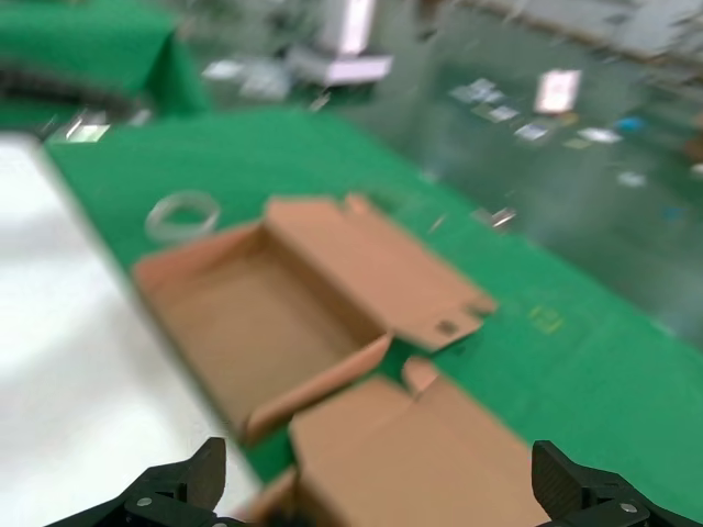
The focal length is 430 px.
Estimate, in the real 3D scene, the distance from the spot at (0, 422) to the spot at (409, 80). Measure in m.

4.05

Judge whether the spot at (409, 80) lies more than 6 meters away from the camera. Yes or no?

No

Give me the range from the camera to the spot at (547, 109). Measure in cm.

369

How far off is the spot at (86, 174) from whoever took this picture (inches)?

26

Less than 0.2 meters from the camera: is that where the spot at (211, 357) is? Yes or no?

No

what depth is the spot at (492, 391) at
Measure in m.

0.50

